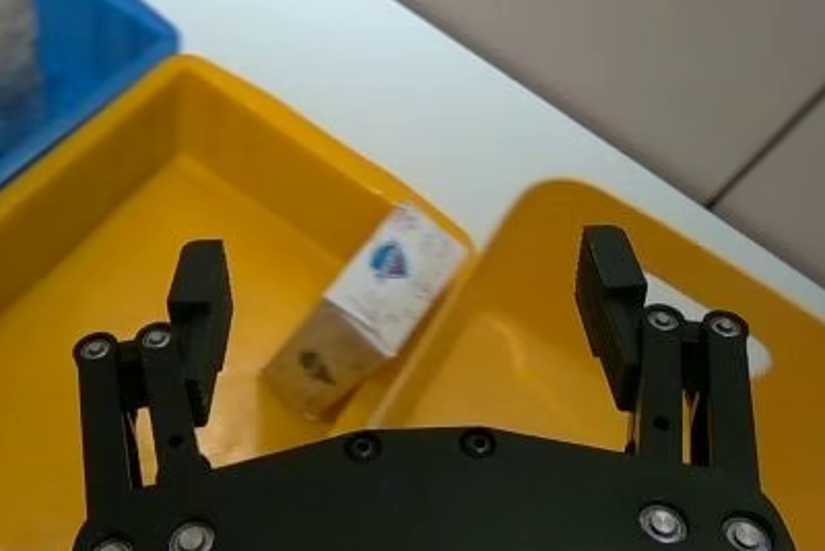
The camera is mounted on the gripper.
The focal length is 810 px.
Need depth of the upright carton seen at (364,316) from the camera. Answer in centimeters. 29.7 centimeters from the camera.
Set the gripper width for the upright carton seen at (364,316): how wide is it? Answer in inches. Somewhere near 1.4 inches.
